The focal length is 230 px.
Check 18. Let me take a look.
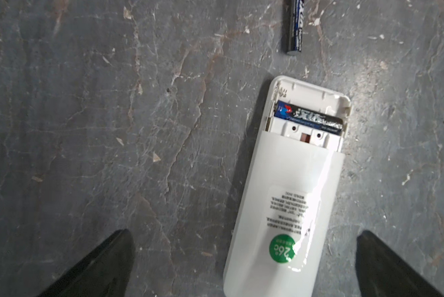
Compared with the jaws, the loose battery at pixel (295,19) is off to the right.
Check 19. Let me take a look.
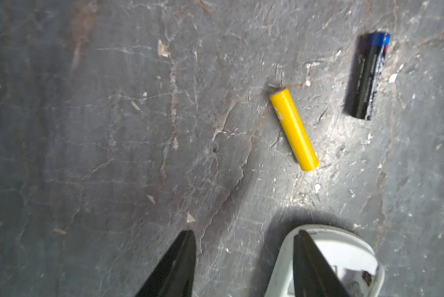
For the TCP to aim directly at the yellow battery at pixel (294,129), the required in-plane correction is 0.029 m to the right and 0.030 m up.
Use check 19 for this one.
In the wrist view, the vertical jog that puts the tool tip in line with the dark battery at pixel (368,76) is 0.052 m up.
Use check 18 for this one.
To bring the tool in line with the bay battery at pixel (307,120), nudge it right.
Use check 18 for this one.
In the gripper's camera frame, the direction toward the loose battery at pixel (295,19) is up.
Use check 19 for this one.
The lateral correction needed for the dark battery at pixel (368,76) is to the right.
